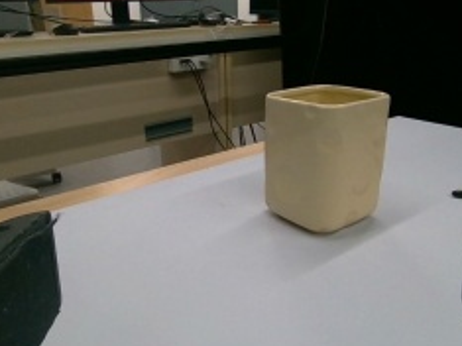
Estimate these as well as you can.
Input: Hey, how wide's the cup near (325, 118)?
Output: 4 inches
